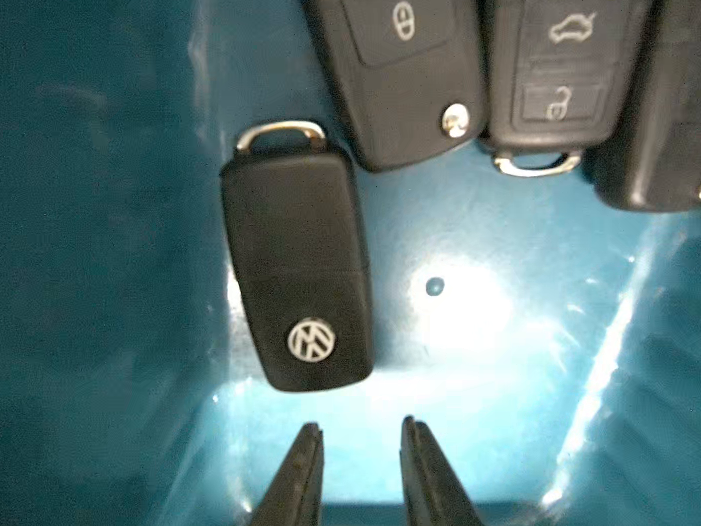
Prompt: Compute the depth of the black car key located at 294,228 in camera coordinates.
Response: The black car key located at 294,228 is at a depth of 0.079 m.

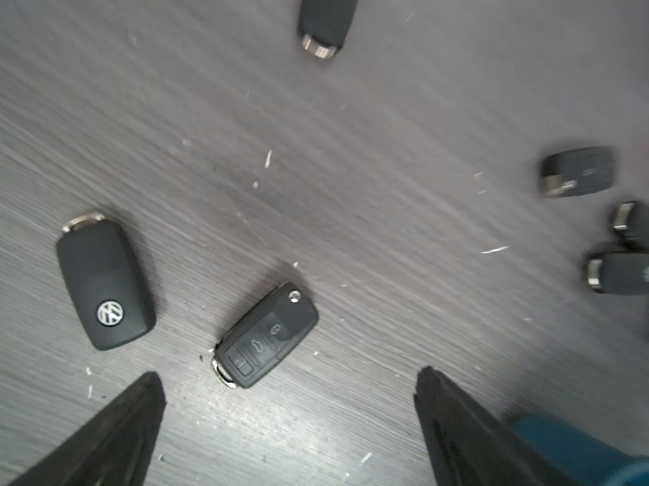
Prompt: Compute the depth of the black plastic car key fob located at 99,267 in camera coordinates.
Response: The black plastic car key fob located at 99,267 is at a depth of 0.143 m.

